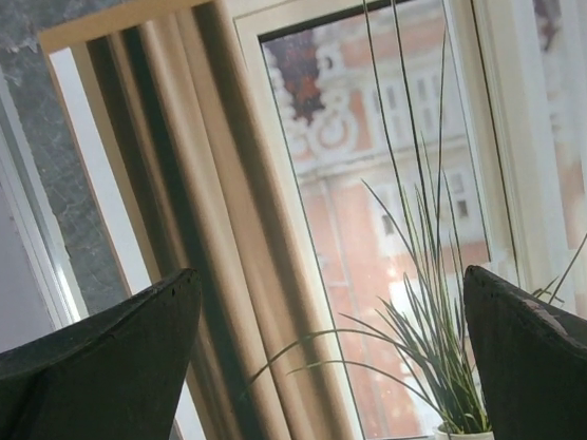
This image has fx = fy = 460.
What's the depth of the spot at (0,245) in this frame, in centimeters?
Its depth is about 38.0 centimeters.
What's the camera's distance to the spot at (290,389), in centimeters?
It's roughly 30.5 centimeters from the lens.
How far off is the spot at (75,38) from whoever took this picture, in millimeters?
281 millimeters from the camera.
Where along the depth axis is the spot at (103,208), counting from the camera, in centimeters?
Around 30.6 centimeters.
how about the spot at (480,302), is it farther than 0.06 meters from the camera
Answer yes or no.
yes
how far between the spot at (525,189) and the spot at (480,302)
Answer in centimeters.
That's roughly 13.6 centimeters.
